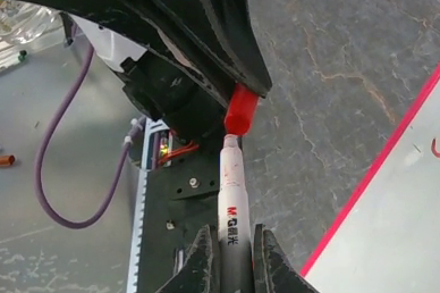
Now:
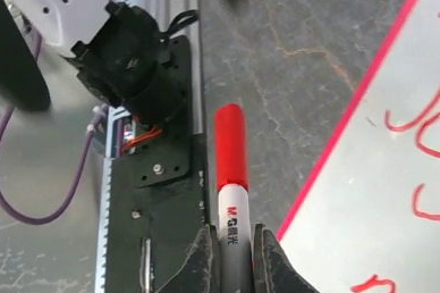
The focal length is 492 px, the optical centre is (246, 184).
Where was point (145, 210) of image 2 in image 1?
[179, 222]
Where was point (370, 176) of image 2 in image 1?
[413, 200]
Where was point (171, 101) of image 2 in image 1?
[210, 118]
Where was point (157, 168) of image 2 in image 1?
[192, 182]
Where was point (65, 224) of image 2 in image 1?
[99, 231]
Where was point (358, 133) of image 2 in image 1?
[403, 158]
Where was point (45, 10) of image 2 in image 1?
[100, 27]
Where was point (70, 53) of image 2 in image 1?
[119, 68]
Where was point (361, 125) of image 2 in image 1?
[406, 151]
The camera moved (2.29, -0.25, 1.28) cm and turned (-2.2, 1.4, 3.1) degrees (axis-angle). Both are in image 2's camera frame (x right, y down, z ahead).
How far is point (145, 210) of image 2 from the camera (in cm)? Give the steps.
Match in image 1: (179, 222)
Lens distortion: small
Without the rotation = (179, 222) rotated by (2.2, -1.4, -3.1) degrees = (169, 207)
Shift in x = 169 - 145 = 24 px
Pixels from centre = 169 - 246 = -77 px
Depth = (focal length * move right - pixels from centre * move ahead) / shift = (492 * 2.29 - (-77) * 1.28) / 24 = (1126.68 - (-98.56)) / 24 = 1225.24 / 24 = 51.1 cm
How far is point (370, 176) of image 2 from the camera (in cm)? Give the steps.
Match in image 1: (413, 200)
Lens distortion: small
Without the rotation = (413, 200) rotated by (2.2, -1.4, -3.1) degrees = (400, 172)
Shift in x = 400 - 370 = 30 px
Pixels from centre = 400 - 246 = 154 px
Depth = (focal length * move right - pixels from centre * move ahead) / shift = (492 * 2.29 - 154 * 1.28) / 30 = (1126.68 - 197.12) / 30 = 929.56 / 30 = 31.0 cm
